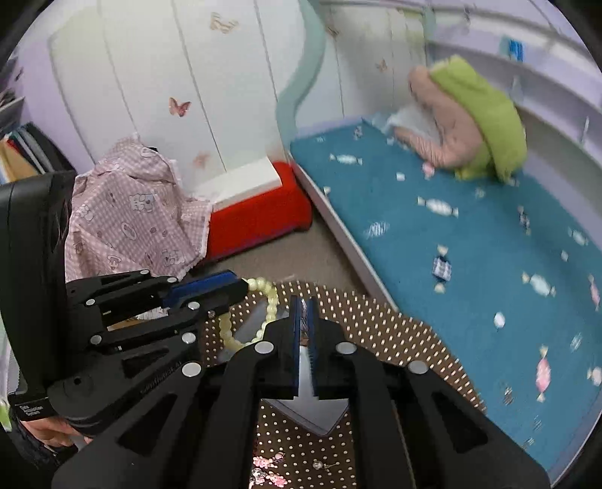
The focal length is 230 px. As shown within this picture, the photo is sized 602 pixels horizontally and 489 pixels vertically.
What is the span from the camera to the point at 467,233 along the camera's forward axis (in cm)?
66.7

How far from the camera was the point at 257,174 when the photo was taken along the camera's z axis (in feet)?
3.960

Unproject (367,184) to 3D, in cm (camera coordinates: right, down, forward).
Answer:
(28.1, -25.4, 92.4)

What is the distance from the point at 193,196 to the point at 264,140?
52.8cm

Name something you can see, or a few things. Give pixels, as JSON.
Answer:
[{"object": "small earring", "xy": [320, 465]}, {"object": "clear plastic bag", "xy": [252, 320]}, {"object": "bracelet", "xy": [263, 301]}]

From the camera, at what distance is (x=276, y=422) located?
0.216 meters

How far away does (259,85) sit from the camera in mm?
1029

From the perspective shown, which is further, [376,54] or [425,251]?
[376,54]

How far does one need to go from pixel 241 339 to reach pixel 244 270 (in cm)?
110.1

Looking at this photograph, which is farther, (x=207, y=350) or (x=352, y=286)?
(x=352, y=286)

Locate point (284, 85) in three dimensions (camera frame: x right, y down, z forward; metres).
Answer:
(-0.089, -0.887, 1.067)

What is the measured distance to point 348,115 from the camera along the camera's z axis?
129.5 cm

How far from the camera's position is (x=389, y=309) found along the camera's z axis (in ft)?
0.939

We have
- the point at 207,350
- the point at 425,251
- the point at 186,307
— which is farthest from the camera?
the point at 425,251

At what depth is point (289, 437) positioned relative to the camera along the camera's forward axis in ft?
0.657

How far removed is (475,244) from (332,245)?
0.788 meters

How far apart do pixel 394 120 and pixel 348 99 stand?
36.0 centimetres

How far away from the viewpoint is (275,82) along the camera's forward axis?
41.04 inches
